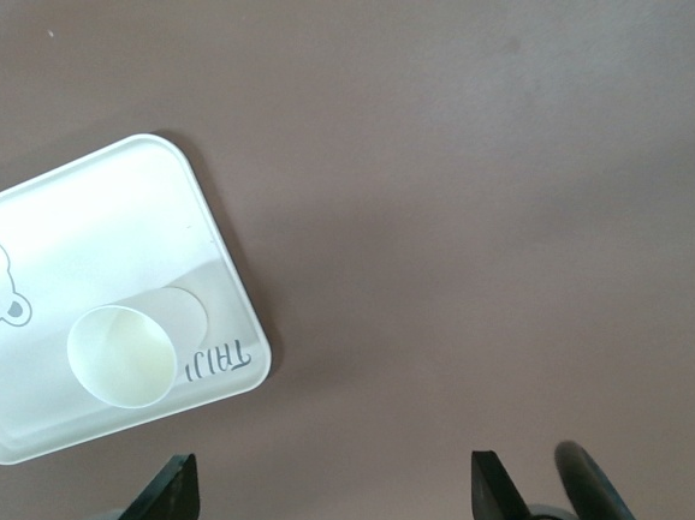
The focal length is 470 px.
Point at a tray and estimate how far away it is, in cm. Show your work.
Position in the image: (110, 216)
Endpoints: (50, 172), (132, 426)
Apparent span = √((132 - 50)² + (426 - 172)²) = 267 px
Real span ≈ 22.4 cm
Distance = focal length × real span / apparent span = 470 × 22.4 / 267 = 39.4 cm
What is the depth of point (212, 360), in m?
0.399
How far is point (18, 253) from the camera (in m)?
0.384
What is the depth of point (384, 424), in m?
0.405
